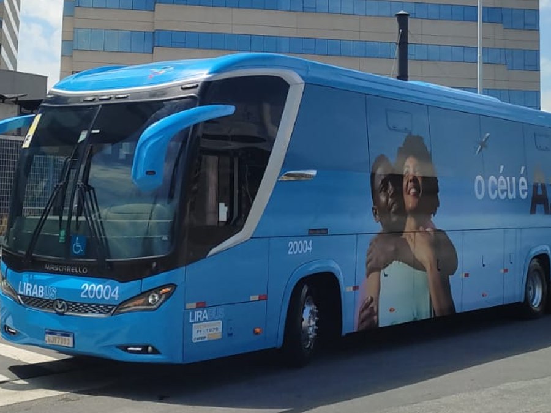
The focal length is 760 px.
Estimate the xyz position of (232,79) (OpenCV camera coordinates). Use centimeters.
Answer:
(-46, -135, 810)

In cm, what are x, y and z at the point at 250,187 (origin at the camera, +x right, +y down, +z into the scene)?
(-27, -21, 829)

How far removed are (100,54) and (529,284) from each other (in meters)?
53.4

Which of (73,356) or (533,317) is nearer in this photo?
(73,356)

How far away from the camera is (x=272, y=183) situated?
8.52m

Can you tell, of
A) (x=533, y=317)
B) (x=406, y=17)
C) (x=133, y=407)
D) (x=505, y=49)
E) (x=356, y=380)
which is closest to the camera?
(x=133, y=407)

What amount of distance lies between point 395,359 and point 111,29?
186 feet

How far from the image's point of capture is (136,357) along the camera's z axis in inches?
291

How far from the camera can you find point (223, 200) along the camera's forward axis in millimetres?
7977

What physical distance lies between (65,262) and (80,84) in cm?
209

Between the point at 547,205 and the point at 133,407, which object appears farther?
the point at 547,205

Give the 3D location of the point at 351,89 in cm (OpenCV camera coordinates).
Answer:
(97, -150, 977)

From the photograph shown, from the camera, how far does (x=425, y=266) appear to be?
10993 mm

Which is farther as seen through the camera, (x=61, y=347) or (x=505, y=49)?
(x=505, y=49)

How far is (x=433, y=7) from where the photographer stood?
67.1 meters

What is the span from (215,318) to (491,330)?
265 inches

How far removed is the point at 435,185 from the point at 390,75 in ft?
163

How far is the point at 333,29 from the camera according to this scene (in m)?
65.3

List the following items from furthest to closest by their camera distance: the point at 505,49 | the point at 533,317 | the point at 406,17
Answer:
the point at 505,49 > the point at 406,17 > the point at 533,317

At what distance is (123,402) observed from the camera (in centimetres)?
739

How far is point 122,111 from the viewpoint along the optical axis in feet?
26.0

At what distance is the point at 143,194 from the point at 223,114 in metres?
1.14

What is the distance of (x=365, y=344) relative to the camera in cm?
1120
